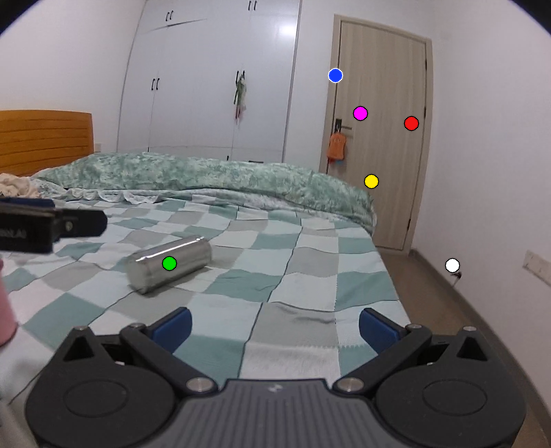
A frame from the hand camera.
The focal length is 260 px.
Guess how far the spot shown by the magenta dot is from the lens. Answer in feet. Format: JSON {"estimate_ft": 5.9}
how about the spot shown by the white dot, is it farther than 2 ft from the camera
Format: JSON {"estimate": true}
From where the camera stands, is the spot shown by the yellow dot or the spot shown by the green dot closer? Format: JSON {"estimate": "spot shown by the green dot"}
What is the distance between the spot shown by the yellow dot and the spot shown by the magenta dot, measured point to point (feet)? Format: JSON {"estimate_ft": 1.9}
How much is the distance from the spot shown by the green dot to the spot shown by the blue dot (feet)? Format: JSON {"estimate_ft": 6.8}
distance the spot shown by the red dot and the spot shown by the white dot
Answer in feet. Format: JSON {"estimate_ft": 4.0}
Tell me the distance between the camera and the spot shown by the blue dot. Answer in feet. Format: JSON {"estimate_ft": 5.7}
